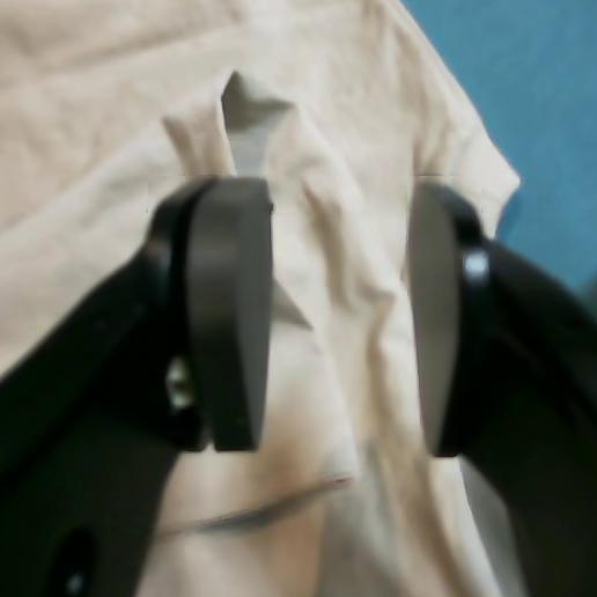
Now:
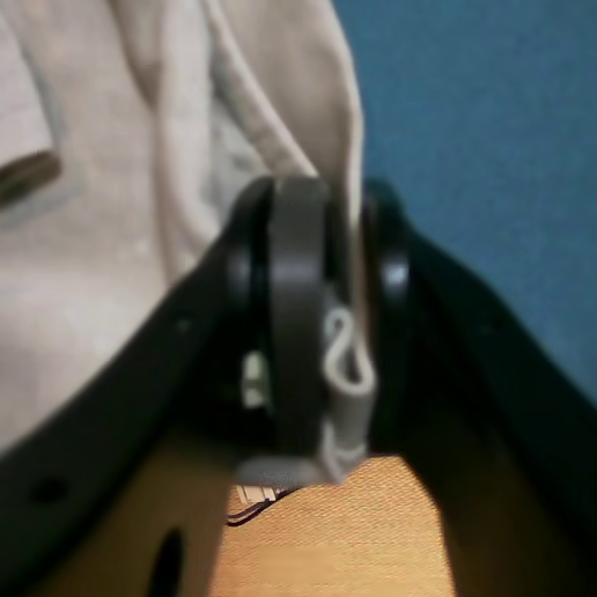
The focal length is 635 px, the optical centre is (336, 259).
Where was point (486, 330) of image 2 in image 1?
on the gripper
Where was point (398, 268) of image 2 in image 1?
on the gripper
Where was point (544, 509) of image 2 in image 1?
on the gripper
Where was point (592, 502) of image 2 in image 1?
on the gripper
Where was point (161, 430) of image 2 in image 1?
on the gripper
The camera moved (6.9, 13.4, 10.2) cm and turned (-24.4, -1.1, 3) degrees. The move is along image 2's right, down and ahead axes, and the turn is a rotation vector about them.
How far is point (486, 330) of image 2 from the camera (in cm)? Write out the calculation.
In image 1: it moves with the camera, so can't triangulate
Depth ≈ 7.9 cm
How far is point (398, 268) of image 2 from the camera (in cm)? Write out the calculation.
In image 1: it moves with the camera, so can't triangulate
Depth ≈ 9.1 cm
